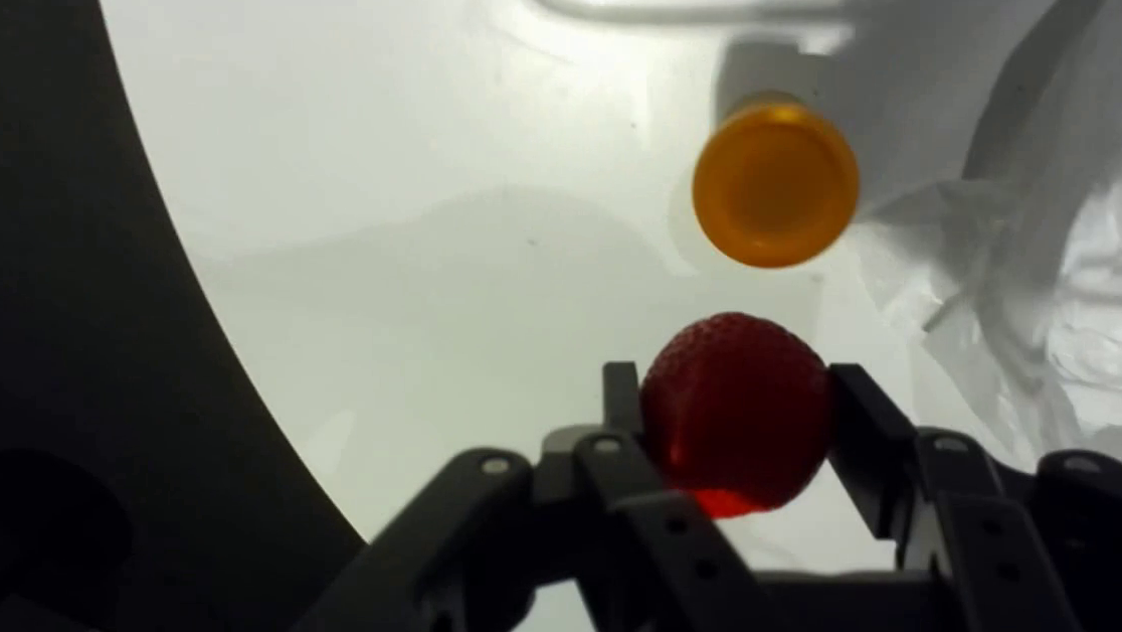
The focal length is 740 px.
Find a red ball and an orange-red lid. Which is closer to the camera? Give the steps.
Red ball: pixel (734, 382), depth ≈ 14.4 cm
Orange-red lid: pixel (774, 181), depth ≈ 22.4 cm
Comparison: 14.4 < 22.4
Answer: red ball
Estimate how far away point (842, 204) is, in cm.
22.4
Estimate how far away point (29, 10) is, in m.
1.098
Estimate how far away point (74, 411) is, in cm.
146.7
